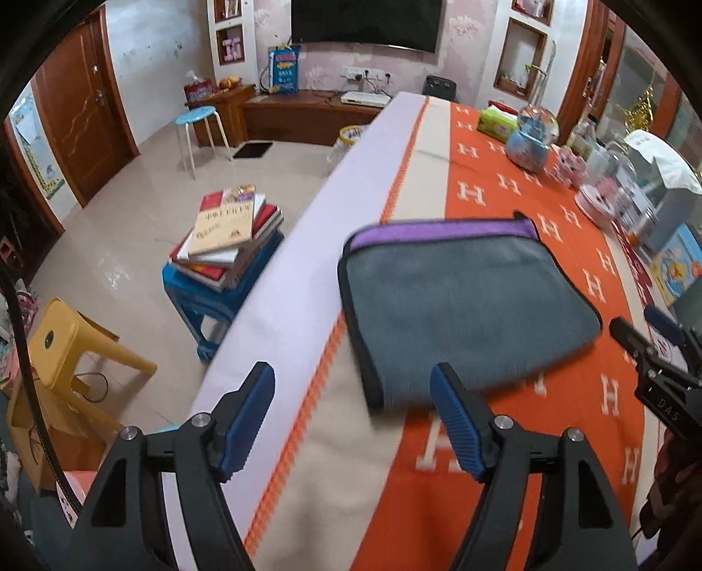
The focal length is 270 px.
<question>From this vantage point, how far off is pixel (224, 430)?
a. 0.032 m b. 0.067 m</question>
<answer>b</answer>
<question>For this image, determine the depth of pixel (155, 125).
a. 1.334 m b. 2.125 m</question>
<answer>b</answer>
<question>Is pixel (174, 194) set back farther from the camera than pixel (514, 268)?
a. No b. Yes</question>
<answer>b</answer>
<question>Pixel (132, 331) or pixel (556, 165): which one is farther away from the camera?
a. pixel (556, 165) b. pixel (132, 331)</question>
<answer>b</answer>
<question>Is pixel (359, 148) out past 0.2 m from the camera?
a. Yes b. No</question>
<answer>a</answer>
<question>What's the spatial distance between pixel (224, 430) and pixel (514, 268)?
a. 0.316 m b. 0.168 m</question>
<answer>a</answer>
